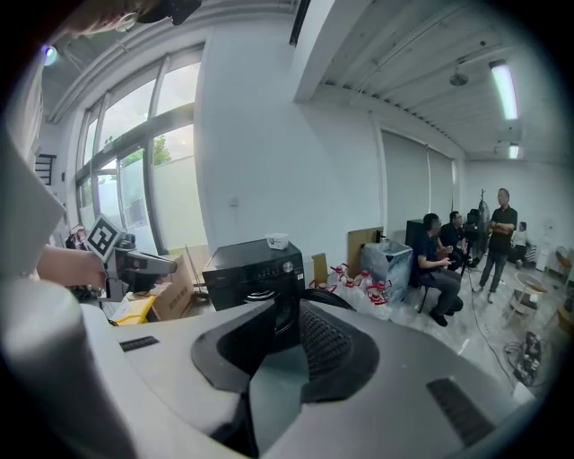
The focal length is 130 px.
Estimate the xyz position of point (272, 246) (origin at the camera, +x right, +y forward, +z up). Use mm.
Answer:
(-99, 933, -99)

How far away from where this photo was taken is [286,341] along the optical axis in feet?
3.060

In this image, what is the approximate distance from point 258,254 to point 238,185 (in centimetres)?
89.9

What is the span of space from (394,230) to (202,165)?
10.087ft

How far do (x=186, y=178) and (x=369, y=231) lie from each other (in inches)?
104.10

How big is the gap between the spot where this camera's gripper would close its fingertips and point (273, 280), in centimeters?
71.2

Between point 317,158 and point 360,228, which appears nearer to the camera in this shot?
point 317,158

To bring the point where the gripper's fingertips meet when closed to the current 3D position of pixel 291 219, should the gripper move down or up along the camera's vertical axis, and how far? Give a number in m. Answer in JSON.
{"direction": "up", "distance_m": 0.210}

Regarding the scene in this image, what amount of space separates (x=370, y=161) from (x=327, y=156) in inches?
27.18

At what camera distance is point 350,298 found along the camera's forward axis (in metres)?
1.070

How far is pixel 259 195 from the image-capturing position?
144.1 cm

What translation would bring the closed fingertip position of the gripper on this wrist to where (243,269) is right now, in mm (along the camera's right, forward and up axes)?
(-232, 615, -151)

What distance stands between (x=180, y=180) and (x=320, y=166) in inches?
74.40

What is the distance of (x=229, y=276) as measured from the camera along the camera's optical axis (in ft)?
2.326

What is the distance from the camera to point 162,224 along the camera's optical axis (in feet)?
5.347

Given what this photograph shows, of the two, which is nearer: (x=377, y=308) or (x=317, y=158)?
(x=377, y=308)

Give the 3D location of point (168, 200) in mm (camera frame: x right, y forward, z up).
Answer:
(-1721, 1576, 474)

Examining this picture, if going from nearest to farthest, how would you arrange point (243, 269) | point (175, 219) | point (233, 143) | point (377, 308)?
point (243, 269)
point (377, 308)
point (233, 143)
point (175, 219)

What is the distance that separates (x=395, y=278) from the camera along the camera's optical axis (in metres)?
1.339

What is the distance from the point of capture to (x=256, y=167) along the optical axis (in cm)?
137.3

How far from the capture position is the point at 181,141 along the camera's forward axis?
1.445 m

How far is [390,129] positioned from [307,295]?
9.439 ft

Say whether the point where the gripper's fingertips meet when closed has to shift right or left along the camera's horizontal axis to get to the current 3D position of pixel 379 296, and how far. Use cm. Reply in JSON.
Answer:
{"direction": "right", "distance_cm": 75.9}

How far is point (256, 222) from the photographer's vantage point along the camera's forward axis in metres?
1.492

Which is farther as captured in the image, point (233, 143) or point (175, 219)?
point (175, 219)

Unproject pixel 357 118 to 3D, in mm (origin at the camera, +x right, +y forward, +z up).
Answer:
(991, 1432, 1597)

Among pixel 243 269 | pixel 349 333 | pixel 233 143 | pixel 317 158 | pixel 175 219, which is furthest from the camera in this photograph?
pixel 175 219
